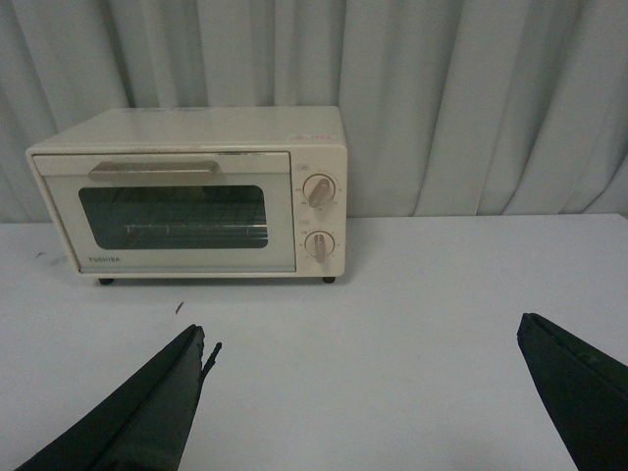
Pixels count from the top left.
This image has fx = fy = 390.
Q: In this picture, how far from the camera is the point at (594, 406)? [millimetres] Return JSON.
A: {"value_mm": 76}
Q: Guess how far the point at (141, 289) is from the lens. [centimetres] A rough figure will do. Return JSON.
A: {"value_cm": 53}
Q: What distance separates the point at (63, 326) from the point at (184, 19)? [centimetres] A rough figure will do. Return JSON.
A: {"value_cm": 40}
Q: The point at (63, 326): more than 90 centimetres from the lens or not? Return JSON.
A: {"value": false}
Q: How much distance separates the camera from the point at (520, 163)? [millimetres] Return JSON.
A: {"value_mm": 611}
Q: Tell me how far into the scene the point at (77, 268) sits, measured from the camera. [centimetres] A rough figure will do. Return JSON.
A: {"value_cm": 48}
